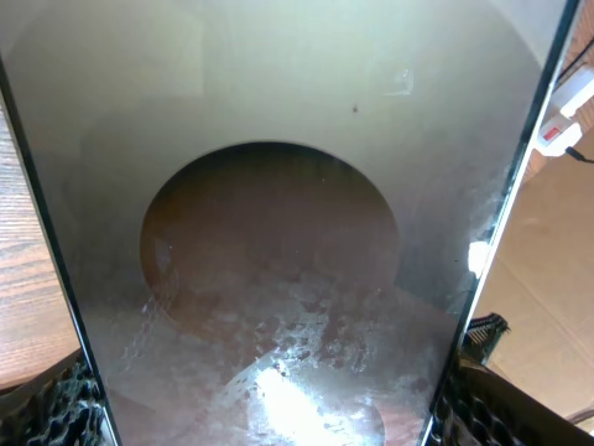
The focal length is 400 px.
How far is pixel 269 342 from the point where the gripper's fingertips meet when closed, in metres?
0.006

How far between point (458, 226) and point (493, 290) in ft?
3.34

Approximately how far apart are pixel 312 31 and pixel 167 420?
3.69 inches

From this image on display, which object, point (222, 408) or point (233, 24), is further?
point (222, 408)

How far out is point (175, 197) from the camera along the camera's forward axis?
0.08 metres

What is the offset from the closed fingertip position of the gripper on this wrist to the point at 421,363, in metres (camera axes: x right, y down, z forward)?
(0.035, -0.001, 0.000)

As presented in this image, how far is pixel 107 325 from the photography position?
8.5cm

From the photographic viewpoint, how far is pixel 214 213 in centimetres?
8.0

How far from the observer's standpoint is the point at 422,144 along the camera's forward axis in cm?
7.5

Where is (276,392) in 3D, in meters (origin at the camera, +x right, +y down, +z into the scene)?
(-0.005, 0.043, 0.102)

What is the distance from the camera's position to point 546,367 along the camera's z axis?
3.047 ft

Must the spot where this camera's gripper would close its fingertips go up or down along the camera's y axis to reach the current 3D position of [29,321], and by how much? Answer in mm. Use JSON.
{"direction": "down", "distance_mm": 39}

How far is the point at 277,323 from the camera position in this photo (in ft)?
0.30

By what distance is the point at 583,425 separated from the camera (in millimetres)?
894

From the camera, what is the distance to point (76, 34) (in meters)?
0.07

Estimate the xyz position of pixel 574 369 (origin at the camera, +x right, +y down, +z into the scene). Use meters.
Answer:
(0.601, 0.318, 0.896)

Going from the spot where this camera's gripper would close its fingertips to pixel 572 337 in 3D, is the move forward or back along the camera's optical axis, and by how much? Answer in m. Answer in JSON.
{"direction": "forward", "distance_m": 0.800}

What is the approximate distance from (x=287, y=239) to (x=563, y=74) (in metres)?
0.56

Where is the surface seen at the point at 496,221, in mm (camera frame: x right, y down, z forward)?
(40, 0, 83)

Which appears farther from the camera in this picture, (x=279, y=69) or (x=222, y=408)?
(x=222, y=408)

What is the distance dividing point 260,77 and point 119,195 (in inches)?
1.38

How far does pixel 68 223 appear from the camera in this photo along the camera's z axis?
7.7cm

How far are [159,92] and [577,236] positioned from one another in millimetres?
1018

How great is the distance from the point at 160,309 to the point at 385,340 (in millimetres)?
51

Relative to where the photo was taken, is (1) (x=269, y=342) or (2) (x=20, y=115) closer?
(2) (x=20, y=115)
